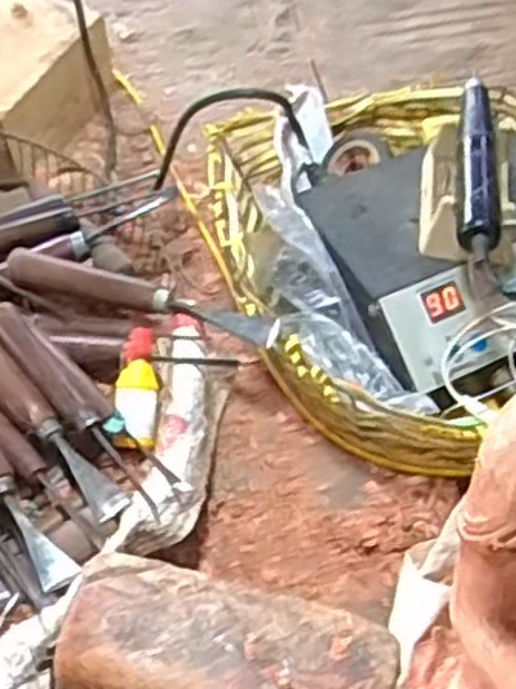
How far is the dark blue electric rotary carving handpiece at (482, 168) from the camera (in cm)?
56.6
